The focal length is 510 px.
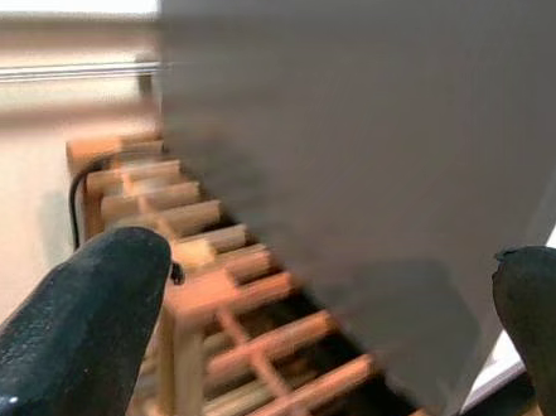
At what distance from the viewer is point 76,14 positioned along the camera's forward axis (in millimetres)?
475

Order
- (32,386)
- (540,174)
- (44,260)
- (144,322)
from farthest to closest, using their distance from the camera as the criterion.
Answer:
(44,260), (540,174), (144,322), (32,386)

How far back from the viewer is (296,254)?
0.36 metres

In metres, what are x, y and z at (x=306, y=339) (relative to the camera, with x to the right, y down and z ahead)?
(0.019, 0.085, 0.329)

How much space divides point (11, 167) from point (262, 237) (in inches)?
11.32

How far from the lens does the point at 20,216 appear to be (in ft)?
1.80

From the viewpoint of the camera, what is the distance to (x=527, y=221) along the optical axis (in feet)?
0.67

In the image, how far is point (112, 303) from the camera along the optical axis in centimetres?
7.3

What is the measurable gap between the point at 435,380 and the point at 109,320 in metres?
0.24

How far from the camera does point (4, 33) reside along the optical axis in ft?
1.50

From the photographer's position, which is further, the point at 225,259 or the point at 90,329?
the point at 225,259

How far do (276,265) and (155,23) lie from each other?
292 millimetres

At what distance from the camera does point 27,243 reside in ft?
1.87

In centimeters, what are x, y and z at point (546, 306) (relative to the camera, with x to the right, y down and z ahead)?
(4.5, 1.7, 8.4)

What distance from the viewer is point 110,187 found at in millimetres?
544

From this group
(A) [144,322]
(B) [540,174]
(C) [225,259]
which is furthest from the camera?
(C) [225,259]

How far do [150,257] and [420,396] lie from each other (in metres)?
0.24

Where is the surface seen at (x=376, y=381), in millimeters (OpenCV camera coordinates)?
(65, 115, 334)

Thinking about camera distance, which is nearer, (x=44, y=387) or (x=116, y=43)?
(x=44, y=387)

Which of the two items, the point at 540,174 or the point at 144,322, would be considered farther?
the point at 540,174

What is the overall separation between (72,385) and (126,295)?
19mm

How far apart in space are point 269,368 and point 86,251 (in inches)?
9.40

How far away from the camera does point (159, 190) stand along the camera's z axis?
481 mm
